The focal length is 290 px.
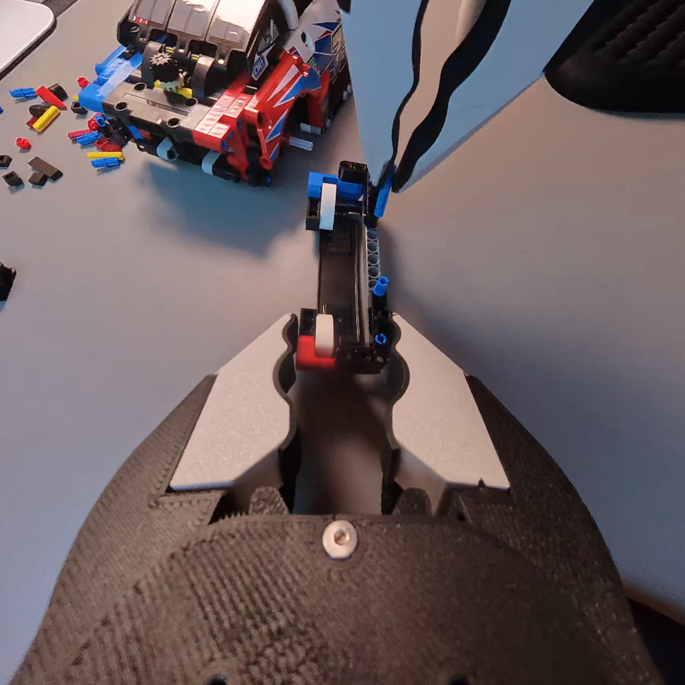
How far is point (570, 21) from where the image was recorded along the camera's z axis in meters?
0.07

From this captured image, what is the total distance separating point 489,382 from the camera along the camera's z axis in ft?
0.50

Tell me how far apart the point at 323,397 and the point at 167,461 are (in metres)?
0.09

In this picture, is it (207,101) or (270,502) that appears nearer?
(270,502)

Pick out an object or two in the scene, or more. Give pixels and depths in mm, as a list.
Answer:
- grey table [519,296]: 168 mm
- long black lego sub-assembly [344,274]: 163 mm

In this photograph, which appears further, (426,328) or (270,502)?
(426,328)

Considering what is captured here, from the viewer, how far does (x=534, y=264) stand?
175 mm

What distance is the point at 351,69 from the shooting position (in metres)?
0.09

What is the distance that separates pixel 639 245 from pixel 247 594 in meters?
0.26

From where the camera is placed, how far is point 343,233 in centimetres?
17.2

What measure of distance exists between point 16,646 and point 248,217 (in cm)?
22.8

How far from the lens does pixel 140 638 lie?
4.0 centimetres

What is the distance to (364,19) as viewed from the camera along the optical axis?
0.08m

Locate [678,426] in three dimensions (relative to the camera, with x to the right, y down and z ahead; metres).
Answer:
(0.168, 0.042, 0.144)

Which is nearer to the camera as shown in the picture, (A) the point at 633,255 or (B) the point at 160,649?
(B) the point at 160,649

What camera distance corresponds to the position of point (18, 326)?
0.16 metres

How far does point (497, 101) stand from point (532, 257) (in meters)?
0.11

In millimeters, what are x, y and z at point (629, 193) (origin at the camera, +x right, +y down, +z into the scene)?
(191, -99, 191)
